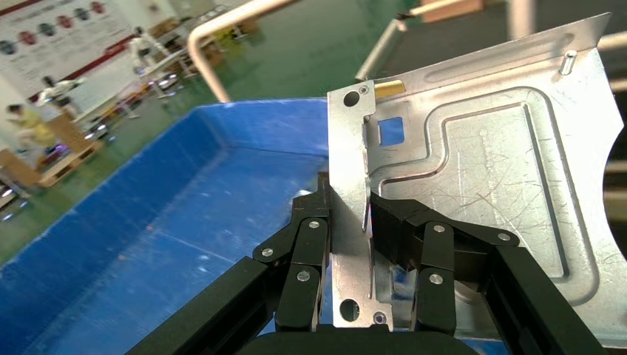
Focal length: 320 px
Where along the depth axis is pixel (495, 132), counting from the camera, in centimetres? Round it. 17 centimetres
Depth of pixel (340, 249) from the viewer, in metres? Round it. 0.14 metres
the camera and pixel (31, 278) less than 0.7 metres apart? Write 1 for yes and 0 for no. 1
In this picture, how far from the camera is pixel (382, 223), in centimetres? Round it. 14 centimetres
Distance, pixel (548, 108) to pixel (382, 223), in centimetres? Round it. 11 centimetres
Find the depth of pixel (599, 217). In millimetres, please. 136 millimetres
